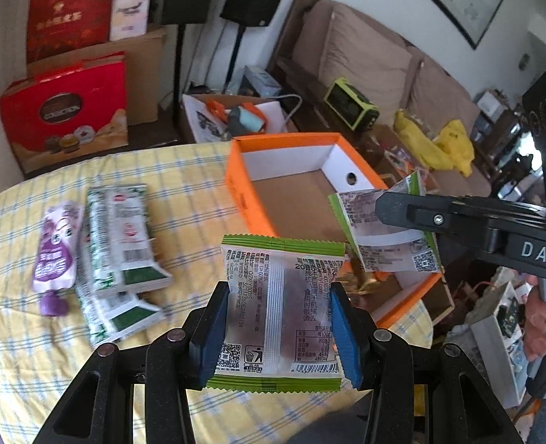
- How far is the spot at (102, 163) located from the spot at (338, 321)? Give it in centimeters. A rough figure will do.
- 34 centimeters
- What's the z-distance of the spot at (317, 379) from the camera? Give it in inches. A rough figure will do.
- 4 inches
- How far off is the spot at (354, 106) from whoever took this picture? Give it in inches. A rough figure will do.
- 22 inches
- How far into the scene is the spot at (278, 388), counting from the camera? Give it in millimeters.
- 94 millimeters
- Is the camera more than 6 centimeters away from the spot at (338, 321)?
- Yes
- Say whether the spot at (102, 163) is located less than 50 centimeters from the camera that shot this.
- Yes
